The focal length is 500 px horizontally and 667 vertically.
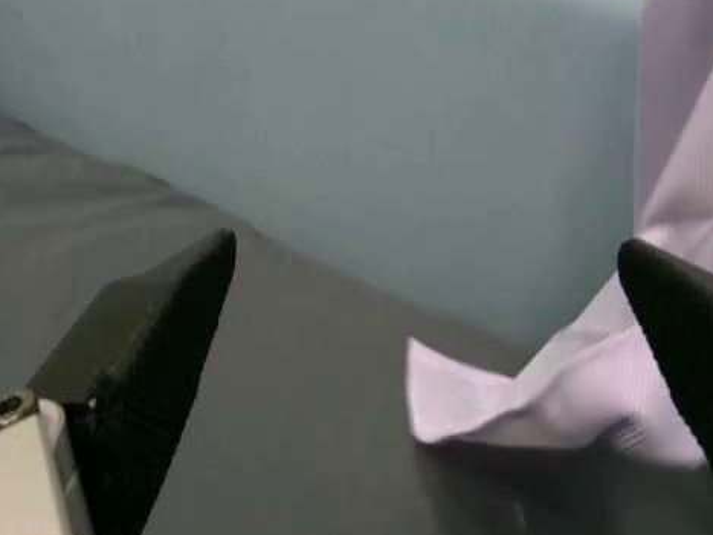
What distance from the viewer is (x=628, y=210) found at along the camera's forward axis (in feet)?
1.934

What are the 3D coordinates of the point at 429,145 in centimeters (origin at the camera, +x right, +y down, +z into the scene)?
(9.5, -11.8, 64.2)

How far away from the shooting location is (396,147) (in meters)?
0.653

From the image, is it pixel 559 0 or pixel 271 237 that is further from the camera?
pixel 271 237

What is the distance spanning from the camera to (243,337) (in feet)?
1.618

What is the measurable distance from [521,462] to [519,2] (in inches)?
15.69

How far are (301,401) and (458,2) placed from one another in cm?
40.6

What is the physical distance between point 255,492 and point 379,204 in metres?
0.376

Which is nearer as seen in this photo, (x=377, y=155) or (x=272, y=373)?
(x=272, y=373)

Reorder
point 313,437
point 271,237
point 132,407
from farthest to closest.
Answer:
point 271,237 → point 313,437 → point 132,407

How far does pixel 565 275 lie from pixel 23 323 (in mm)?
577

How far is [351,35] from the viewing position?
0.643 meters

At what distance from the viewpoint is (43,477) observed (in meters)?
0.068

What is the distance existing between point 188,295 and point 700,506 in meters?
0.530

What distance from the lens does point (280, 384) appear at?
0.455m

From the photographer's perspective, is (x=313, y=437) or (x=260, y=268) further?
(x=260, y=268)

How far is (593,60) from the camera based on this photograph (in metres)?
0.571

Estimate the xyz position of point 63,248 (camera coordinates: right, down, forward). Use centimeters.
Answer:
(-29.3, -1.4, 51.5)

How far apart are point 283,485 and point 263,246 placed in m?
0.330

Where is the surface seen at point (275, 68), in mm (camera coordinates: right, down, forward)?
(-109, -202, 678)

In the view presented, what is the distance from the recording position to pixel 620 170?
0.585 metres

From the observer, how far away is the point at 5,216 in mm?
532

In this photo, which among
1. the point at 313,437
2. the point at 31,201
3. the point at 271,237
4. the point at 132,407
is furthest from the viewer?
the point at 271,237
